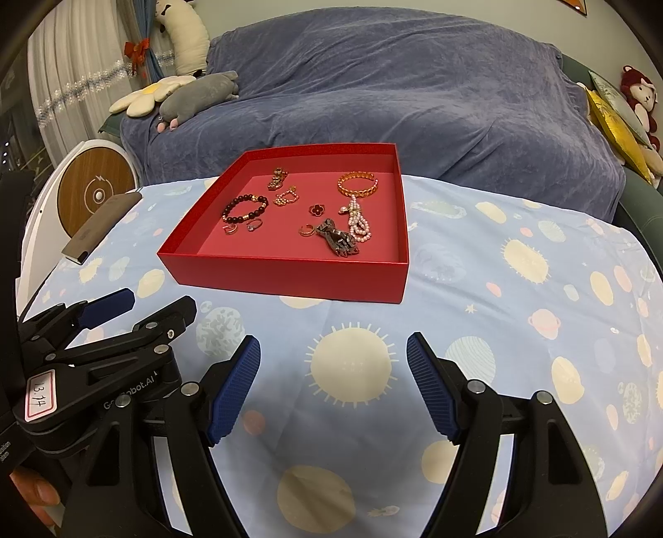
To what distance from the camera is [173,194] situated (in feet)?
1.318

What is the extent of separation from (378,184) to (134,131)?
4.065ft

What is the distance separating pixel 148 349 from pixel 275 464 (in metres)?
0.116

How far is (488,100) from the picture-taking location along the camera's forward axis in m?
0.698

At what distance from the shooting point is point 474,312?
0.644ft

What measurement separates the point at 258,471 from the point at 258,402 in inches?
2.13

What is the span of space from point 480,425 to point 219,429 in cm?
7.7

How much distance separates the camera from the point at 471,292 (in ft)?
0.688

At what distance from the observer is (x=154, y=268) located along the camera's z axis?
274mm

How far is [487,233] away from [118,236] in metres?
0.582

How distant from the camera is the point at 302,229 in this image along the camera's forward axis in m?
0.292

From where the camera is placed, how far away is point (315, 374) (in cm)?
17.8

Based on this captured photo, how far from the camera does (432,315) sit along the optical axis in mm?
201

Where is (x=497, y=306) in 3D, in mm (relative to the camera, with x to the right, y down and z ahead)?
(152, 35, 197)

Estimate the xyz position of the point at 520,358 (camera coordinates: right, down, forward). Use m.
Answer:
(0.158, 0.075, 0.161)

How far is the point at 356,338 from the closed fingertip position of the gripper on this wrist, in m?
0.071

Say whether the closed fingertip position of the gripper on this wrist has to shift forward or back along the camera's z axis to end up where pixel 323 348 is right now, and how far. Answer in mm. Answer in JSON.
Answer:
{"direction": "forward", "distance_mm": 64}

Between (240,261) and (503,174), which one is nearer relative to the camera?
(240,261)

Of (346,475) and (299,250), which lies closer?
(346,475)

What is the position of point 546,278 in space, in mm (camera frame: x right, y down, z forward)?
(238, 11, 208)

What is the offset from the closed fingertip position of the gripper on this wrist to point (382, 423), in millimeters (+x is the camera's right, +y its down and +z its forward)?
(33, 69, 20)

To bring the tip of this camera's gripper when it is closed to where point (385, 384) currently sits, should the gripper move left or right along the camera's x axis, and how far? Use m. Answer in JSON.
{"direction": "right", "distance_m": 0.038}

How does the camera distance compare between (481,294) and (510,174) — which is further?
(510,174)

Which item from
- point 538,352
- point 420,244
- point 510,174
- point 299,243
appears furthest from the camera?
point 510,174

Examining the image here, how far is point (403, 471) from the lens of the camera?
4.84 inches

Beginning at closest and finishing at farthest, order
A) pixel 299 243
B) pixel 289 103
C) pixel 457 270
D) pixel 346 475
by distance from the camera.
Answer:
1. pixel 346 475
2. pixel 457 270
3. pixel 299 243
4. pixel 289 103

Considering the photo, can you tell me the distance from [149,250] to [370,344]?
0.325 metres
